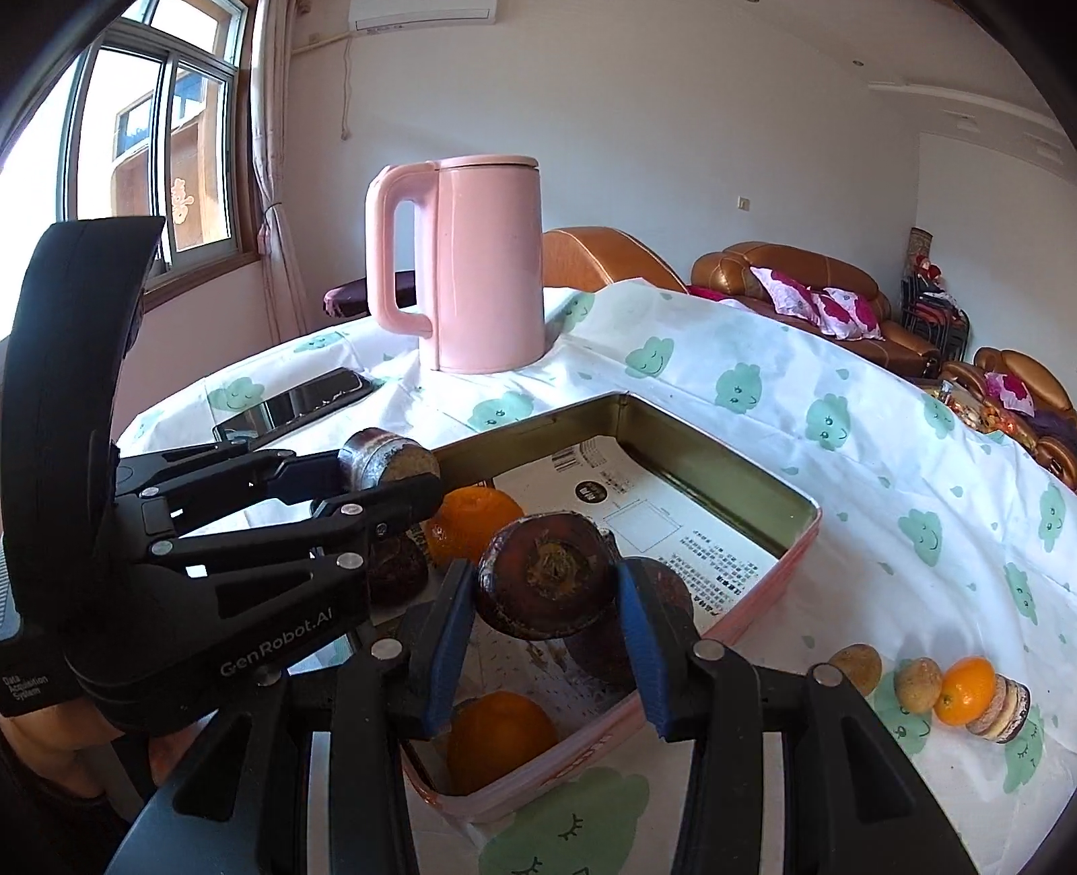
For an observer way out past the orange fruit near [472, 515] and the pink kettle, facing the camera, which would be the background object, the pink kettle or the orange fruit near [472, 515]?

the orange fruit

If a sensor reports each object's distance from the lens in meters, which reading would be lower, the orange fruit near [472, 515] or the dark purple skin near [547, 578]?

the dark purple skin

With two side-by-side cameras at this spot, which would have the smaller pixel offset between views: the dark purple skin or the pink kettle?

the pink kettle

